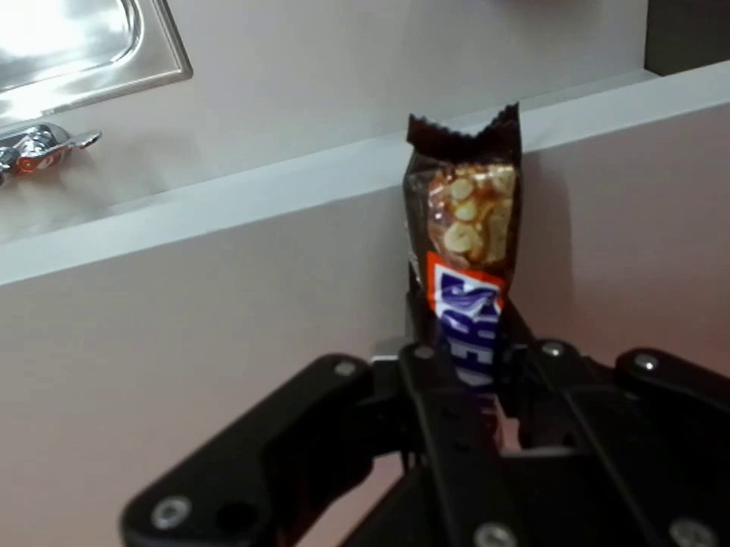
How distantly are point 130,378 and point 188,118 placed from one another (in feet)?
1.716

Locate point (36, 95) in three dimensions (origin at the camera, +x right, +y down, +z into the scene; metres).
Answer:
(-0.366, -0.199, 0.611)

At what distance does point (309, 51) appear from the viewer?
61.8 cm

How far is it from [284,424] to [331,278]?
7.9 centimetres

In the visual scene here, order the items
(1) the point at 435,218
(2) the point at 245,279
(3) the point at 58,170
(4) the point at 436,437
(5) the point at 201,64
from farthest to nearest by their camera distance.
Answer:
(3) the point at 58,170 → (5) the point at 201,64 → (2) the point at 245,279 → (1) the point at 435,218 → (4) the point at 436,437

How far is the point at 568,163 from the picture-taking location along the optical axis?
16.2 cm

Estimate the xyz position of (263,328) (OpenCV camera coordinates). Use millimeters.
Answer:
(-33, 18, 181)

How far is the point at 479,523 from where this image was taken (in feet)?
0.233

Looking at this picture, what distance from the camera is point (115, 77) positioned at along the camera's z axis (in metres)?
0.610

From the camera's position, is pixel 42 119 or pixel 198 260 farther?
pixel 42 119

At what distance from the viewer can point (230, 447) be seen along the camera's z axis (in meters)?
0.094

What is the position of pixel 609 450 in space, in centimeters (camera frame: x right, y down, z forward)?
(3.7, 2.7, 8.6)

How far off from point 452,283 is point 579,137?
0.186 feet

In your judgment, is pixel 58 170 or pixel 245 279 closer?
pixel 245 279

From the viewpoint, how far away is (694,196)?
6.84 inches

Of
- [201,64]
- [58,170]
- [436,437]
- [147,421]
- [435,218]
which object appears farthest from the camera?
[58,170]

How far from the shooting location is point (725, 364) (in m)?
0.220

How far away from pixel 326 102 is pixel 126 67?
0.224 metres

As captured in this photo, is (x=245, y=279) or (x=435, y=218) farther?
(x=245, y=279)

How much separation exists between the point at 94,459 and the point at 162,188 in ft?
1.759

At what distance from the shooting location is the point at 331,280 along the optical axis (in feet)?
0.574

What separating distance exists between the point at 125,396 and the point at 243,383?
0.040m

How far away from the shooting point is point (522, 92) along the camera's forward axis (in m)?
0.674
